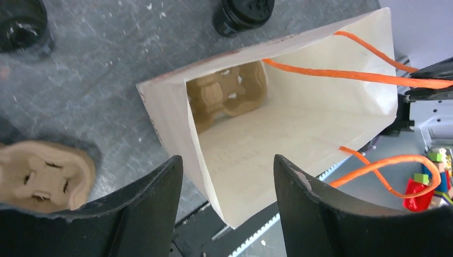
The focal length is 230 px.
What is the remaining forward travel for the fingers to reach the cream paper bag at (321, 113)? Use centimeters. 17.0 cm.
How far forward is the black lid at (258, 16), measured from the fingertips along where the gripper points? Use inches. 11.2 in.
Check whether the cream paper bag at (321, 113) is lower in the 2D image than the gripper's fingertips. No.
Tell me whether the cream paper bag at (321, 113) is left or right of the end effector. Right.
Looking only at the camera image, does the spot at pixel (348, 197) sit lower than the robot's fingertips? Yes.
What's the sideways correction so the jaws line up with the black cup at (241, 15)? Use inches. Right: 0.8 in.
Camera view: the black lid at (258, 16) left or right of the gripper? Right.
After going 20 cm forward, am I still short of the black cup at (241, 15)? Yes.
